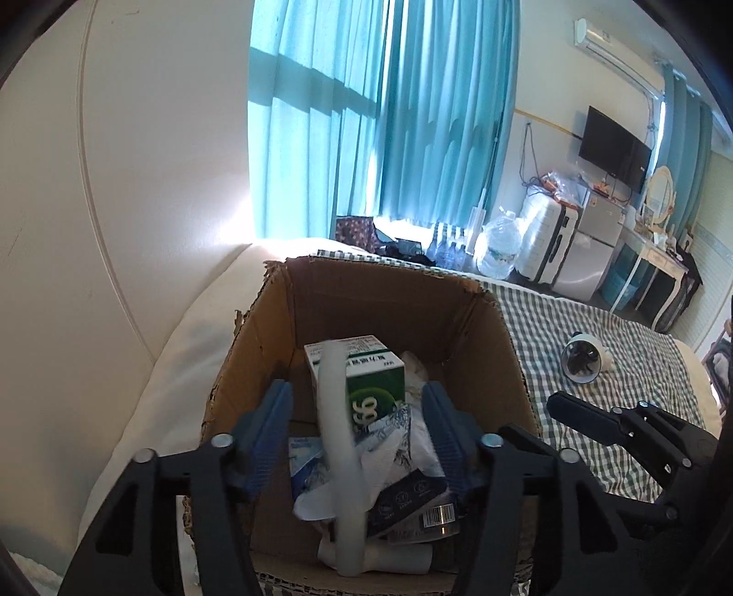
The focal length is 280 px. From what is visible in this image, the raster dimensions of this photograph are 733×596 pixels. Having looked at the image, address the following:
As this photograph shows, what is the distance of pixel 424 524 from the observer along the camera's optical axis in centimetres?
16.1

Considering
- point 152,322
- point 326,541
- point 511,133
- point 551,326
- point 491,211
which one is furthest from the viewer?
point 491,211

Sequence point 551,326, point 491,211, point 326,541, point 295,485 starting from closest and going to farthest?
point 326,541 → point 295,485 → point 551,326 → point 491,211

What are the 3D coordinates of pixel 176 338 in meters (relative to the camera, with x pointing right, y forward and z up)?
(-0.258, 0.349, -0.034)

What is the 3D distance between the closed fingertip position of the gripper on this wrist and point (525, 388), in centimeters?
14.6

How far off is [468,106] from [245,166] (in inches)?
69.80

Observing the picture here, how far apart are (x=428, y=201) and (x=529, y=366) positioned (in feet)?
5.987

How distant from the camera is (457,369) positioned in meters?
0.312

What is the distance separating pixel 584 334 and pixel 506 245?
140.1 cm

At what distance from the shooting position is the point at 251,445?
75 mm

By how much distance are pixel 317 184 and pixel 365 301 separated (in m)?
0.823

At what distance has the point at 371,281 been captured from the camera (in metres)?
0.282

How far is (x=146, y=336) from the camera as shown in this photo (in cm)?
30.3

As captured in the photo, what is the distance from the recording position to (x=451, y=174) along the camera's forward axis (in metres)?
1.755

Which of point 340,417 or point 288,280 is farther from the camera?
point 288,280

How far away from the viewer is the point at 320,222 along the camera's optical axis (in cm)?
109.0

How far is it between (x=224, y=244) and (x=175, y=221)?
5.32 inches

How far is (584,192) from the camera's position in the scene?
1.215 m

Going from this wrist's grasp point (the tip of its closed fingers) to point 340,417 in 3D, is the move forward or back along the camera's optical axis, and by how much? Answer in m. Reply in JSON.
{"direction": "forward", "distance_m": 0.059}

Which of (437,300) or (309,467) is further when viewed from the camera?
(437,300)

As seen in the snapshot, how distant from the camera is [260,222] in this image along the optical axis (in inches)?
30.82

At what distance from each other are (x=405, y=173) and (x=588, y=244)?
4.517ft

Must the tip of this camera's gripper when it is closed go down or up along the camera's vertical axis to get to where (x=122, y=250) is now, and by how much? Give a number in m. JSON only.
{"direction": "up", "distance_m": 0.109}

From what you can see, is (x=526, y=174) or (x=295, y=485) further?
(x=526, y=174)

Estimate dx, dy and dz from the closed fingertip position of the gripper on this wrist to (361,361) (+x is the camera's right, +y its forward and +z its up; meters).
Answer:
(0.005, 0.108, -0.005)

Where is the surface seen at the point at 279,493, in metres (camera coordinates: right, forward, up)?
(-0.075, 0.233, -0.177)

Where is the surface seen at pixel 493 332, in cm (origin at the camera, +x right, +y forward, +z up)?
(13.1, 24.7, -1.7)
